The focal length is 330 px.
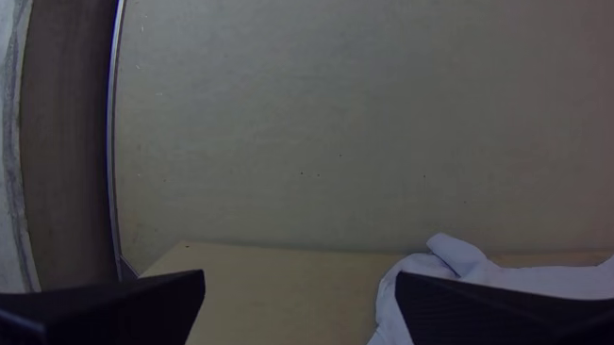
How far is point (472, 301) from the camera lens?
6.4 cm

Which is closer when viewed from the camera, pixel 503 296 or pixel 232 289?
pixel 503 296

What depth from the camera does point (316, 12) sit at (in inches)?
21.03

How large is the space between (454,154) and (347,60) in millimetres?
254

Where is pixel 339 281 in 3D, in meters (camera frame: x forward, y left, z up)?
(0.442, -0.046, -0.153)

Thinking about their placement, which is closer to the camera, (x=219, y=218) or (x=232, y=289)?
(x=232, y=289)

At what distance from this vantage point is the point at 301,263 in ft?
1.629

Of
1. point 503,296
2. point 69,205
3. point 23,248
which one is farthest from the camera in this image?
point 69,205

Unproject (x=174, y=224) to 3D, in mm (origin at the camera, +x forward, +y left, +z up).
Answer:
(592, 258, -99)

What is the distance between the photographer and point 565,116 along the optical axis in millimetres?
529

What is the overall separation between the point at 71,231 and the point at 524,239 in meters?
0.919

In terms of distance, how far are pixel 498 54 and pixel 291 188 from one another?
48.1 centimetres

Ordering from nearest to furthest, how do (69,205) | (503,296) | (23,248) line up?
(503,296)
(23,248)
(69,205)

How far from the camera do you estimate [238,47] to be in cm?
54.4

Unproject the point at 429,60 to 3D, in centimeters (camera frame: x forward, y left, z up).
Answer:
(53.8, -22.1, 20.5)

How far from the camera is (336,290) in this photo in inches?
16.35

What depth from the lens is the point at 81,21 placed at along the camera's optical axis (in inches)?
18.27

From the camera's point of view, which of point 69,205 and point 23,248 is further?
point 69,205

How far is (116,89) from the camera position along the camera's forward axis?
1.834 feet

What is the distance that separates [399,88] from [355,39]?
11.6 cm

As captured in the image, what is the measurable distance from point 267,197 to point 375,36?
34.9 cm

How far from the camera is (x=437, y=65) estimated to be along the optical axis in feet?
1.766
